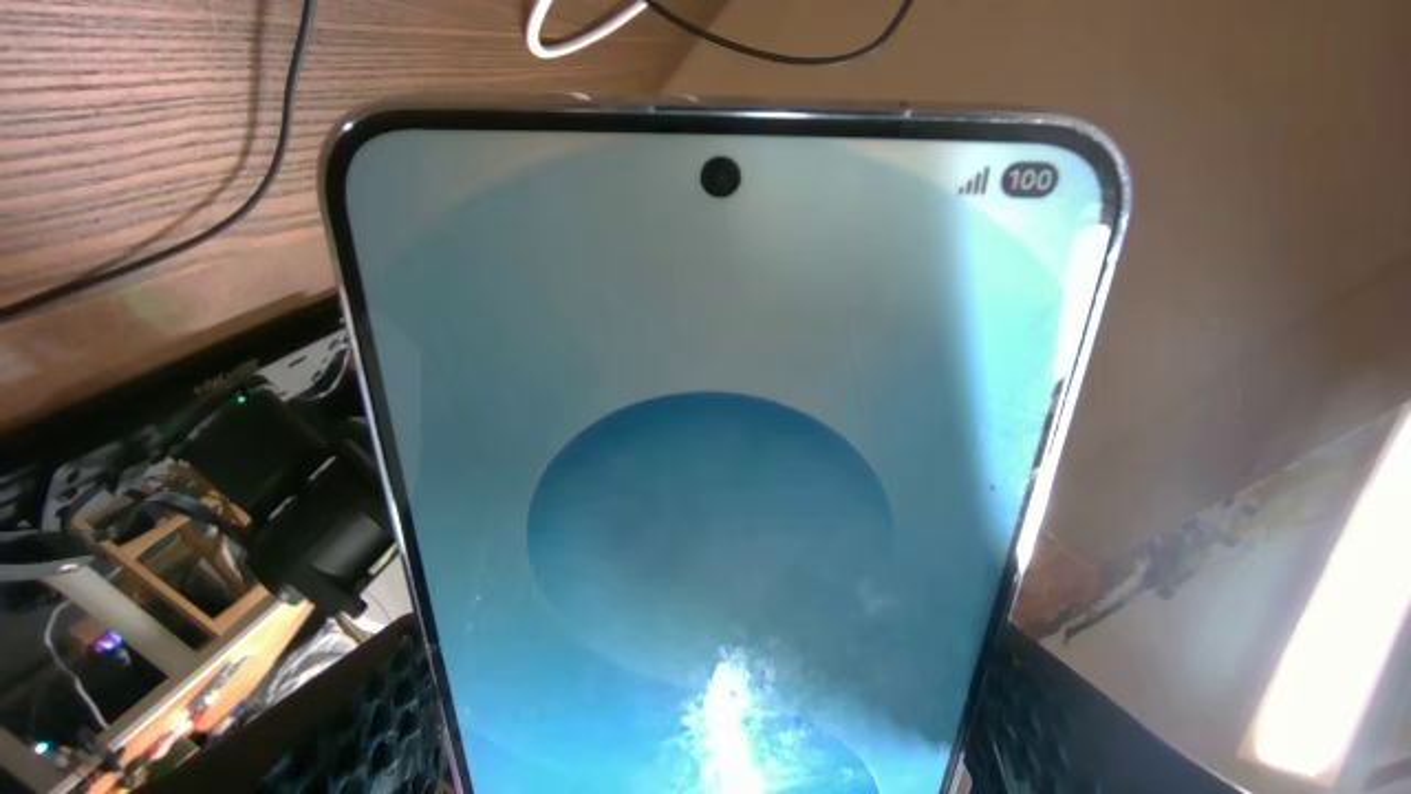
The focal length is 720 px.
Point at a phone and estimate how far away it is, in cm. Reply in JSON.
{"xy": [722, 320], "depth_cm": 6.8}
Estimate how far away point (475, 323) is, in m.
0.069
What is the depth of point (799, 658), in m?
0.086
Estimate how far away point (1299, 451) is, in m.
0.744
